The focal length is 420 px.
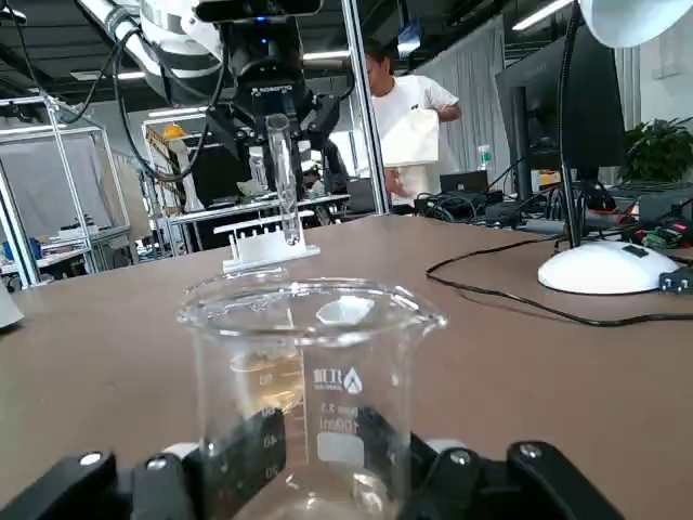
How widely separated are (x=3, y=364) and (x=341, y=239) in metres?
0.738

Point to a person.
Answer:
(407, 107)

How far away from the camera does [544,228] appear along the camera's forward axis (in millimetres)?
781

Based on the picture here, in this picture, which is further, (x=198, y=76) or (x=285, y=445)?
(x=198, y=76)

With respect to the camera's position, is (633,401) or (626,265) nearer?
(633,401)

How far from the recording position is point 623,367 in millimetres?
295

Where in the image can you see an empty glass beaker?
(312,374)

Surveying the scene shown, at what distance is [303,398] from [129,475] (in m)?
0.052

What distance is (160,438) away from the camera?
0.304 metres

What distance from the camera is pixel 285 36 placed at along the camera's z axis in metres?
0.400

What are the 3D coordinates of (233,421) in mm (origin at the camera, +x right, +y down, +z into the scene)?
(-33, 47, 121)

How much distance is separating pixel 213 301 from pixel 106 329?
56.9 cm

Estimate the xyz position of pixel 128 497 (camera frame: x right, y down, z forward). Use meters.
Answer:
(-0.059, 0.063, 0.111)

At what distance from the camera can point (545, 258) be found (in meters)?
0.604

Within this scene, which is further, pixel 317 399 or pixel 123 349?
pixel 123 349

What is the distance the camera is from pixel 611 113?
2.939 ft

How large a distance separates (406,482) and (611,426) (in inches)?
6.94

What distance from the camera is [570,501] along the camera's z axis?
0.095 metres

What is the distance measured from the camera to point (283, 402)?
0.395ft
